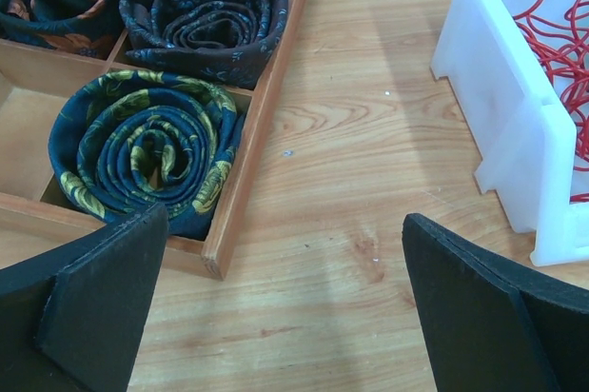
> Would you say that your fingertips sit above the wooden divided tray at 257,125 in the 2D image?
No.
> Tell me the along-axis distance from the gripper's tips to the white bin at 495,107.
Something like 8.8 cm.
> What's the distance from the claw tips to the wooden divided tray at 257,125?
7.5 cm from the fingertips.
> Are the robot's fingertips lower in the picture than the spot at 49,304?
No.
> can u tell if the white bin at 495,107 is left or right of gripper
I'd say right.
